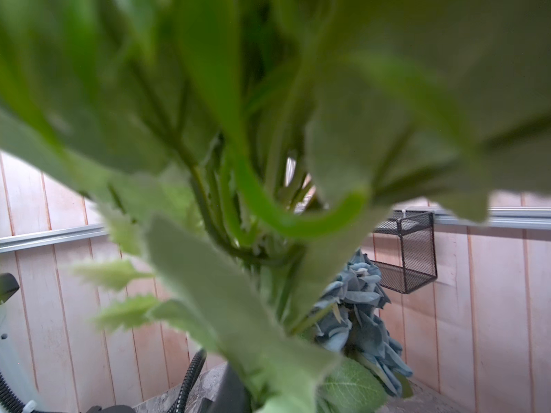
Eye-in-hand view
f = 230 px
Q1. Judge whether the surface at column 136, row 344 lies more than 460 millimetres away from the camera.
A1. Yes.

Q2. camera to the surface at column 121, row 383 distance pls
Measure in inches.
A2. 24.0

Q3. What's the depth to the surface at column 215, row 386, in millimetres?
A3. 82

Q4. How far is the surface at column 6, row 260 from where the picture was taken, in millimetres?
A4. 496

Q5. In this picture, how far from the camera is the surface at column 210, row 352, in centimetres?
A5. 7.8

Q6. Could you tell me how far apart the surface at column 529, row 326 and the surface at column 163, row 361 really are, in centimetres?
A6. 84.2

